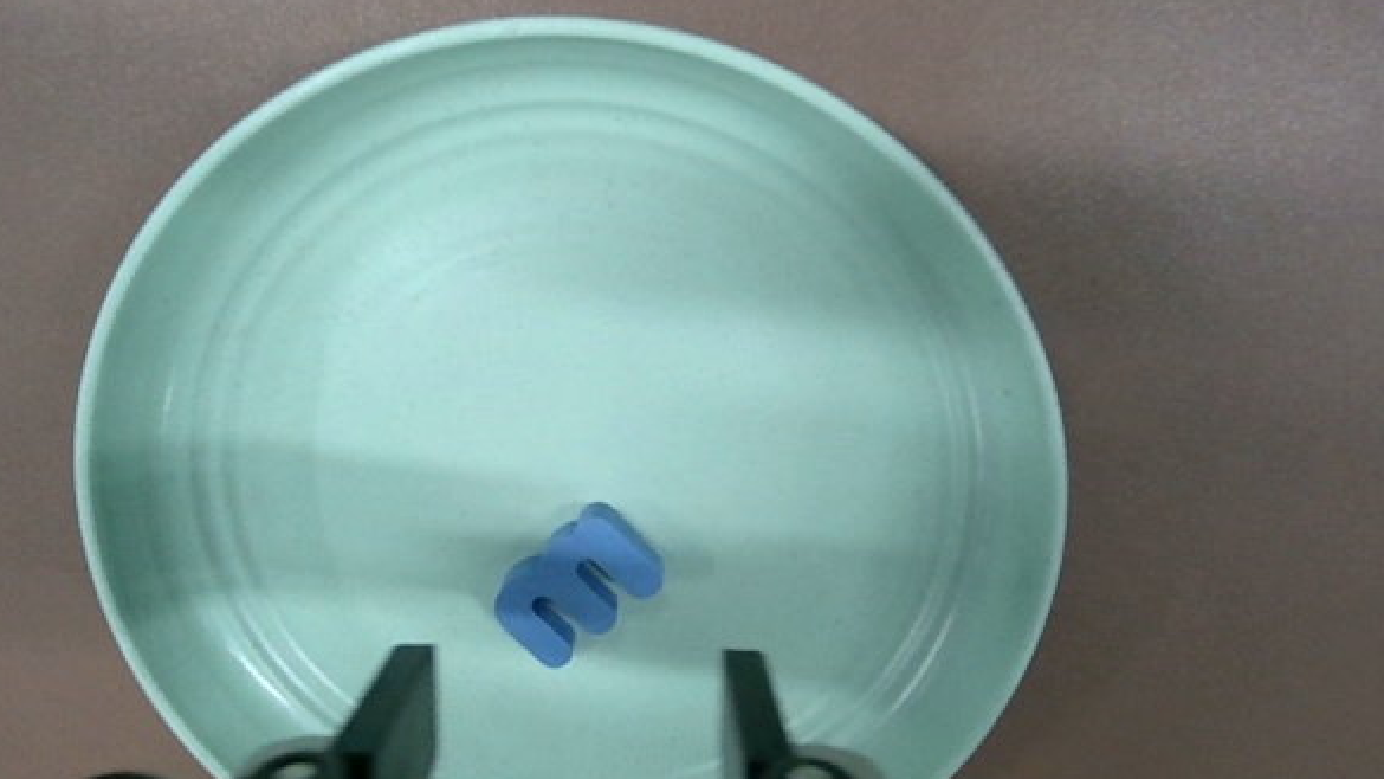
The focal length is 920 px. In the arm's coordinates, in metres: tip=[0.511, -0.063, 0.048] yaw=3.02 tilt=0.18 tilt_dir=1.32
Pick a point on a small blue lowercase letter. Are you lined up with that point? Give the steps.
Small blue lowercase letter: pixel (578, 586)
Spot straight below the gripper: (592, 602)
Error right in the picture ≈ -0.003 m
Error up in the picture ≈ 0.004 m
Picture right, in the arm's axes = (cos(yaw), sin(yaw)) = (cos(3.02), sin(3.02)) = (-0.993, 0.121)
Picture up, in the arm's axes = (-sin(yaw), cos(yaw)) = (-0.121, -0.993)
Move = error right · picture right + error up · picture up = -0.003 · (-0.993, 0.121) + 0.004 · (-0.121, -0.993) = (0.002, -0.004) m
New position = tip + move = (0.511, -0.063) + (0.002, -0.004) = (0.513, -0.067) m
Distance to move = √(0.002² + (-0.004)²) = 0.004 m
Lined up (within 0.02 m)? 0.004 < 0.02, so yes
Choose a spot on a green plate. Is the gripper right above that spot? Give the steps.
Green plate: pixel (344, 273)
Spot straight below the gripper: (592, 602)
Error right in the picture ≈ -0.050 m
Error up in the picture ≈ 0.074 m
Picture right, in the arm's axes = (cos(yaw), sin(yaw)) = (cos(3.02), sin(3.02)) = (-0.993, 0.121)
Picture up, in the arm's axes = (-sin(yaw), cos(yaw)) = (-0.121, -0.993)
Move = error right · picture right + error up · picture up = -0.050 · (-0.993, 0.121) + 0.074 · (-0.121, -0.993) = (0.041, -0.080) m
New position = tip + move = (0.511, -0.063) + (0.041, -0.080) = (0.552, -0.143) m
Distance to move = √(0.041² + (-0.080)²) = 0.090 m
Lined up (within 0.02 m)? 0.090 ≥ 0.02, so no
